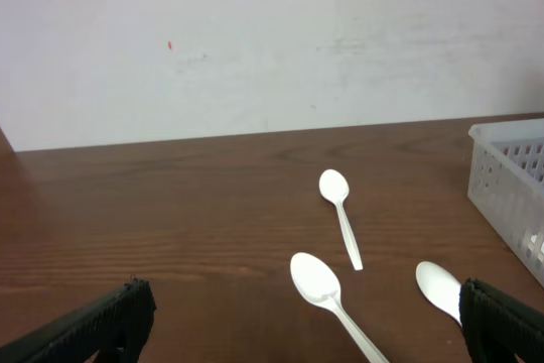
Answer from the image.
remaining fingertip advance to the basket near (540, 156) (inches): 11
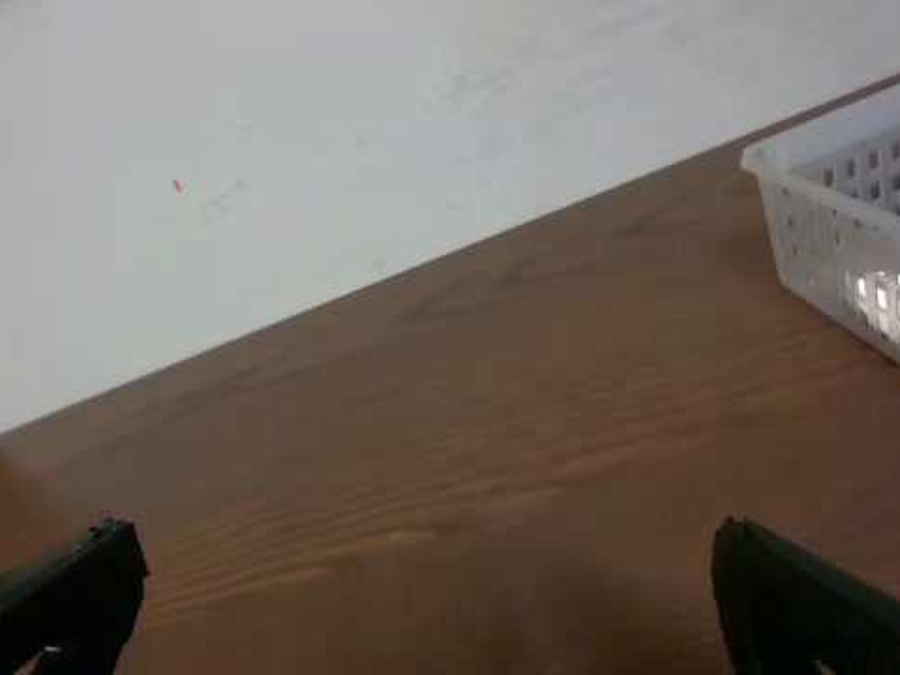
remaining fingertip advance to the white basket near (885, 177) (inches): 11
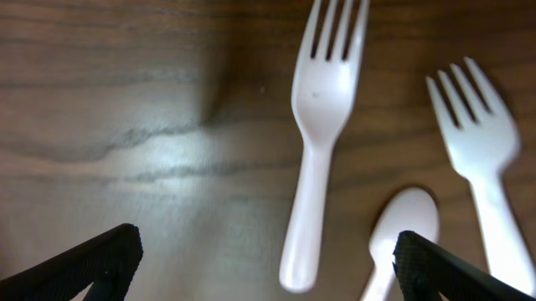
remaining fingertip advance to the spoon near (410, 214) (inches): 2
